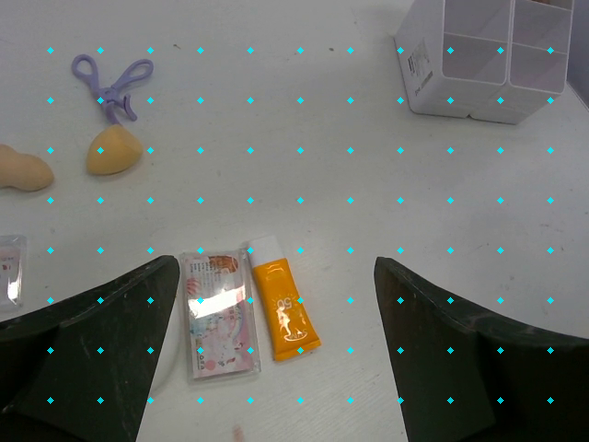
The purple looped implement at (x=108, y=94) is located 13.1 inches from the end effector's fingertips.
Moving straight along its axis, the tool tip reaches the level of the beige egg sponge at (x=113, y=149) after 7.3 inches.
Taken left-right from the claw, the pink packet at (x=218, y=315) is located 2.3 inches to the left.
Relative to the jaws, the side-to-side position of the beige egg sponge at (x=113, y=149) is 6.3 inches to the left.
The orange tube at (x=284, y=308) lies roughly 7.9 inches from the fingertips.
